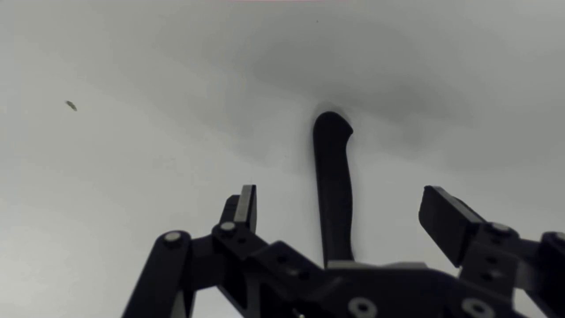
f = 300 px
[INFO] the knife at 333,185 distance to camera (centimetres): 18.2
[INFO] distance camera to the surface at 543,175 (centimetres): 19.6
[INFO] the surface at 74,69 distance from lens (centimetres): 17.9
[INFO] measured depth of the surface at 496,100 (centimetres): 19.1
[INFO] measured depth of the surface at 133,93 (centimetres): 18.1
